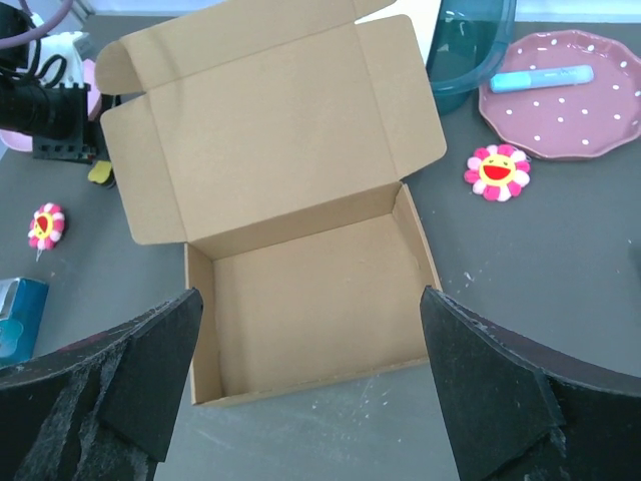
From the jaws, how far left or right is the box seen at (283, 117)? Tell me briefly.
Should be 1.4 in left.
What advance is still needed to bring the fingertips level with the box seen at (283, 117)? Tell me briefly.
Looks like 12.1 in.
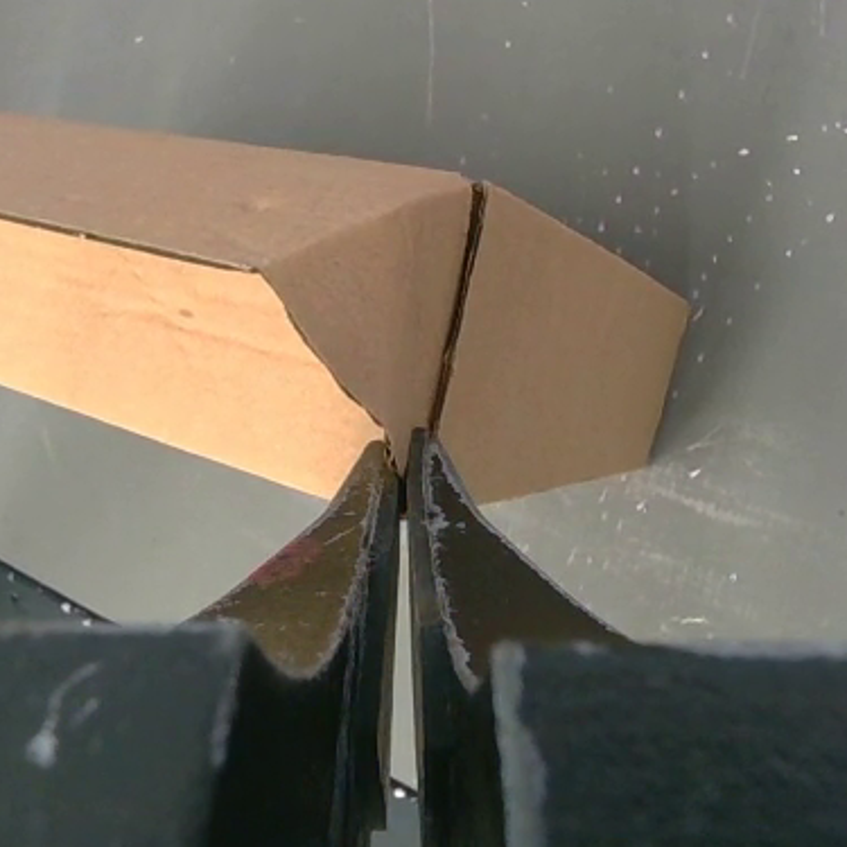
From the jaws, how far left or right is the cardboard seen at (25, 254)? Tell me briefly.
Should be 3.3 in left.
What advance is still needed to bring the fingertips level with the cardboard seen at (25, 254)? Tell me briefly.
Looks like 2.2 in.
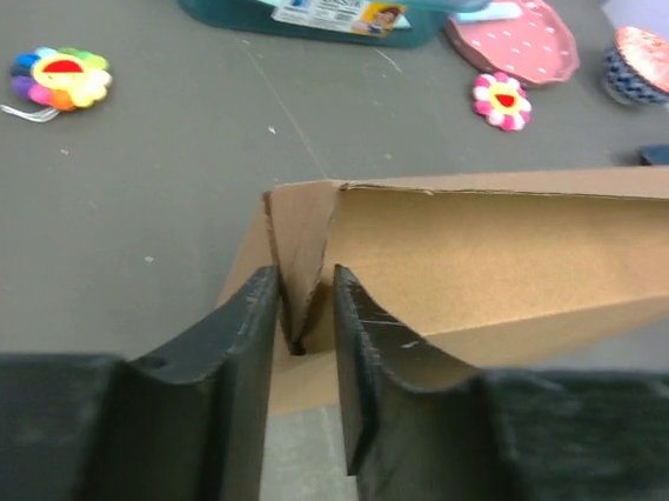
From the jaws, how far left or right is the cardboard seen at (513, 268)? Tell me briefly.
Should be 3.2 in right.
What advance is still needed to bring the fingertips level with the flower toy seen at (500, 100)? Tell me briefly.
Looks like 13.5 in.
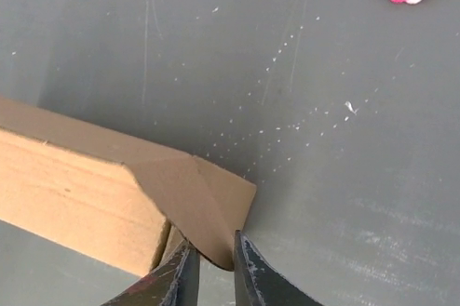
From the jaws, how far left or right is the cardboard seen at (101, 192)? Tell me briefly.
Should be 2.1 in left.
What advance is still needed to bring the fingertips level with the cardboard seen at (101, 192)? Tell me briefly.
Looks like 1.0 in.
